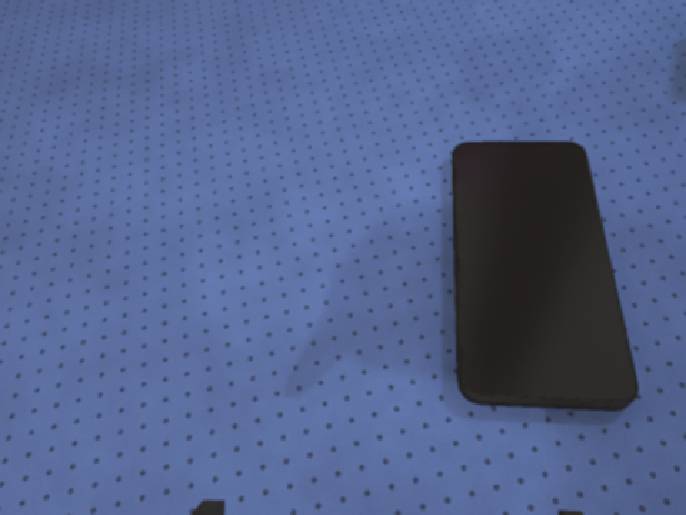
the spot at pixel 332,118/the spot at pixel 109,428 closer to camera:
spot at pixel 109,428
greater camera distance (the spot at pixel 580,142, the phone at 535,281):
spot at pixel 580,142
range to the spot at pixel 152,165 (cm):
31.4
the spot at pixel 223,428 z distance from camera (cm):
22.1
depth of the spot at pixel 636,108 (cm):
29.8
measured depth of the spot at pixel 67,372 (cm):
24.4
